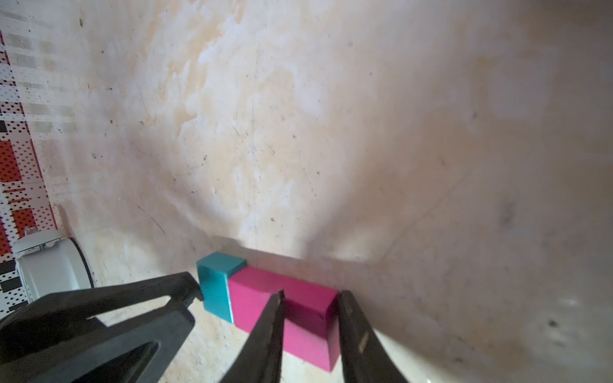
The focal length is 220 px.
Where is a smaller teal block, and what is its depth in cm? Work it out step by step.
Pixel: (218, 266)
Edge pixels: (210, 312), (223, 253)
Span in the image = √((223 - 210)² + (312 - 253)²) = 60 px
Physical span ≈ 3.6 cm
Depth = focal length · physical span / span in the image = 220 · 3.6 / 60 = 13.2 cm
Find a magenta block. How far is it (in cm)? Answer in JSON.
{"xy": [311, 319], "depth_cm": 9.4}
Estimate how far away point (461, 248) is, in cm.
7.2
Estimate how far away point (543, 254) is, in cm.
6.2
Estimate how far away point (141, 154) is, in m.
0.180
